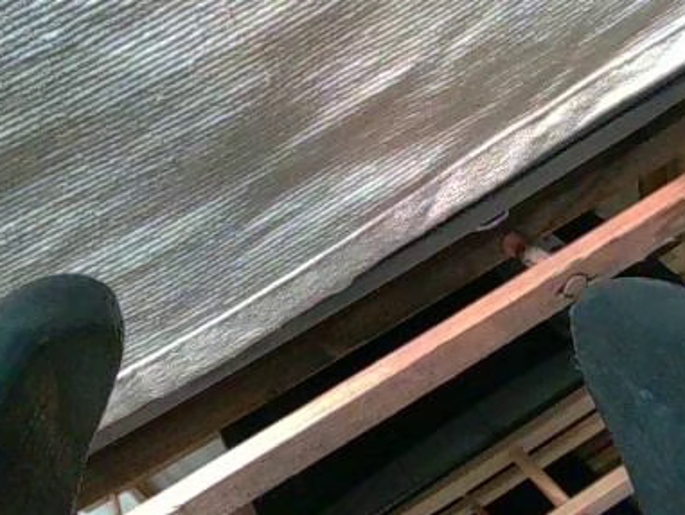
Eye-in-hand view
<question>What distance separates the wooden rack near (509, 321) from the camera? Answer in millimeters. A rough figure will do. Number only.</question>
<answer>245</answer>
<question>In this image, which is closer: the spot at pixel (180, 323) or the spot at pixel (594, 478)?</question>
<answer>spot at pixel (180, 323)</answer>
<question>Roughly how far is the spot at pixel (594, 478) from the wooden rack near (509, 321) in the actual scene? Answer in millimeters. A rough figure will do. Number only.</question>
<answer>240</answer>
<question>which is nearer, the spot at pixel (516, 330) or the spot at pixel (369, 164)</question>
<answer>spot at pixel (369, 164)</answer>
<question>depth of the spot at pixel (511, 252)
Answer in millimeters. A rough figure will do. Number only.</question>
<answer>263</answer>
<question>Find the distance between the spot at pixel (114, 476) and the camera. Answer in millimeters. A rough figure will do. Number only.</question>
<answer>232</answer>
